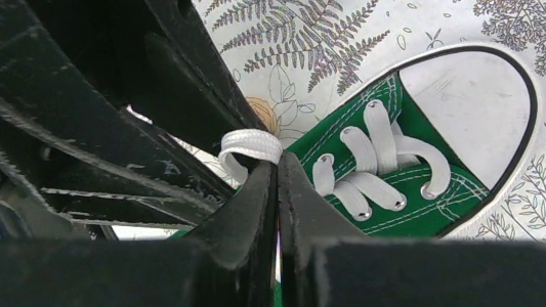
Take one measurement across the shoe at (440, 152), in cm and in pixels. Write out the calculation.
True span ≈ 8.4 cm
Opposite edges: (379, 77), (488, 211)
Apparent span = √((488 - 379)² + (211 - 77)²) = 173 px
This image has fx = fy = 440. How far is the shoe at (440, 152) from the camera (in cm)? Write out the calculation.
Distance = focal length · true span / apparent span = 440 · 8.4 / 173 = 21.4 cm
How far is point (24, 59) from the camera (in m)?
0.098
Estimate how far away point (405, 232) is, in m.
0.215
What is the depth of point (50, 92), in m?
0.106
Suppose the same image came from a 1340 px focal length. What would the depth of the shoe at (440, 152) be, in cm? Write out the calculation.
Distance = focal length · true span / apparent span = 1340 · 8.4 / 173 = 65.1 cm
